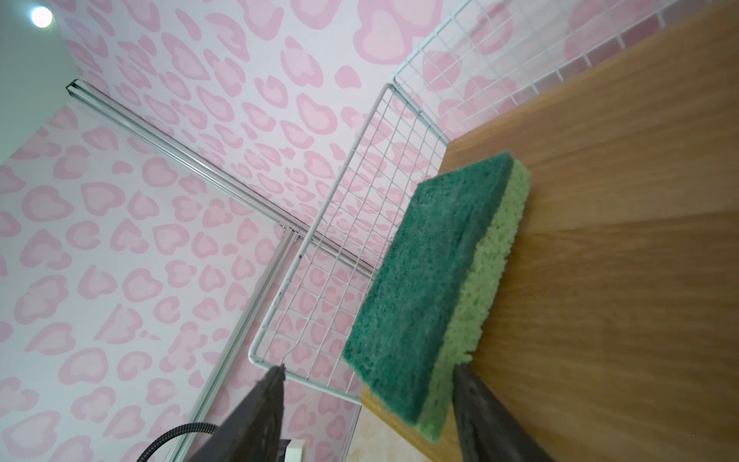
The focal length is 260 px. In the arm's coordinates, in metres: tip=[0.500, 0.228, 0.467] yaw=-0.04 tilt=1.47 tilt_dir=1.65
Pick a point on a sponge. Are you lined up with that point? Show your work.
Sponge: pixel (429, 297)
Where the gripper would land if lowered straight down: (396, 393)
Error right in the picture ≈ 0.025 m
Error up in the picture ≈ 0.027 m
Picture right, in the arm's axes = (cos(yaw), sin(yaw)) = (cos(-0.04), sin(-0.04)) = (0.999, -0.040)
Picture up, in the arm's axes = (-sin(yaw), cos(yaw)) = (0.040, 0.999)
Move = error right × picture right + error up × picture up = 0.025 × (0.999, -0.040) + 0.027 × (0.040, 0.999) = (0.026, 0.026) m
Target = tip + move = (0.500, 0.228) + (0.026, 0.026) = (0.526, 0.254) m
Length of the move = √(0.026² + 0.026²) = 0.037 m
Lined up (within 0.02 m)? 0.037 ≥ 0.02, so no
